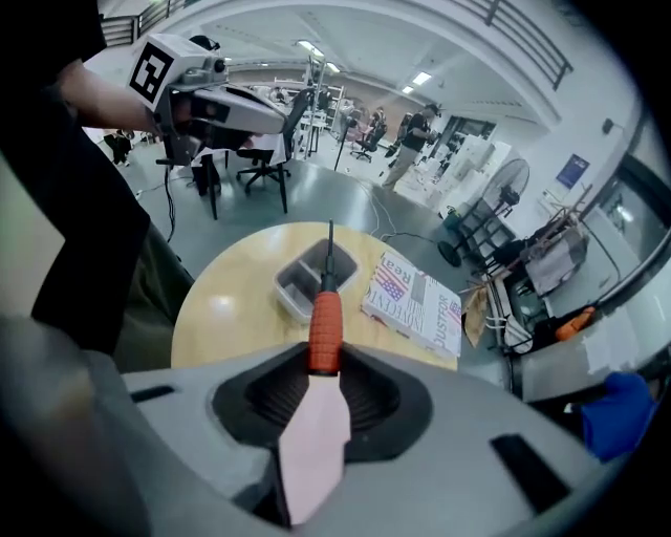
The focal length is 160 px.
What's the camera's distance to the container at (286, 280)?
28 cm.
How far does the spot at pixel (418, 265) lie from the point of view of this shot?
155 cm.
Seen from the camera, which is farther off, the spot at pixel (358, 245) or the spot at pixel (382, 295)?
The spot at pixel (358, 245).
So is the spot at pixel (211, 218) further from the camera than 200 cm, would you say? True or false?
False.
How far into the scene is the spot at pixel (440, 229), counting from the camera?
223 cm.
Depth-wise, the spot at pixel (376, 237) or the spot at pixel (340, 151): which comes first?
The spot at pixel (376, 237).
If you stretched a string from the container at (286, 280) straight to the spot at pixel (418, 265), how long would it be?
166 cm.
